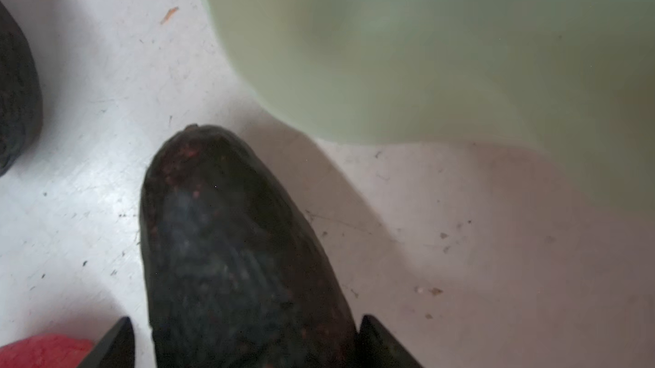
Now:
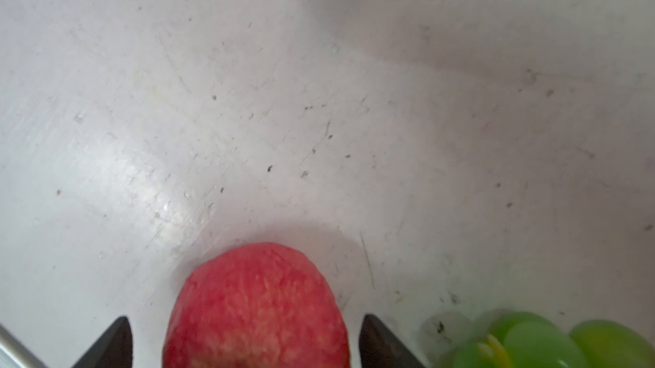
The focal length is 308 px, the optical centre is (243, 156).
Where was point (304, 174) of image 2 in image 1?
[113, 273]
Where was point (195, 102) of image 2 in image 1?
[29, 196]
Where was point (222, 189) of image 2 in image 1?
[43, 276]
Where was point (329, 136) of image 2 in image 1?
[136, 243]
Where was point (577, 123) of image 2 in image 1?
[346, 264]
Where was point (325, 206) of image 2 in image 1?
[128, 305]
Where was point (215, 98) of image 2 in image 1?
[45, 194]
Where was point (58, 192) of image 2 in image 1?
out of view
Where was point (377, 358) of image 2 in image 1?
on the gripper
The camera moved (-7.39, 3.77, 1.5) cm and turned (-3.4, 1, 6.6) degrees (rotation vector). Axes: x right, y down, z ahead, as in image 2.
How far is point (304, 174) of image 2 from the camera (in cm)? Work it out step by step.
In image 1: (113, 273)
Lens distortion: small, but non-square pixels can throw off triangulation
Depth ≈ 11.5 cm
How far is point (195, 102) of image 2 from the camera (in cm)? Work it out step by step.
In image 1: (29, 196)
Lens distortion: small
Corrected for the turn = (29, 196) rotated by (3.4, -1, -6.6) degrees = (28, 203)
Shift in x = 28 - 195 = -167 px
Pixels from centre = 28 - 243 = -215 px
Depth = (focal length · move right - pixels from centre · move ahead) / shift = (308 · (-7.39) - (-215) · 1.5) / (-167) = (-2276.12 - (-322.5)) / (-167) = -1953.62 / (-167) = 11.7 cm
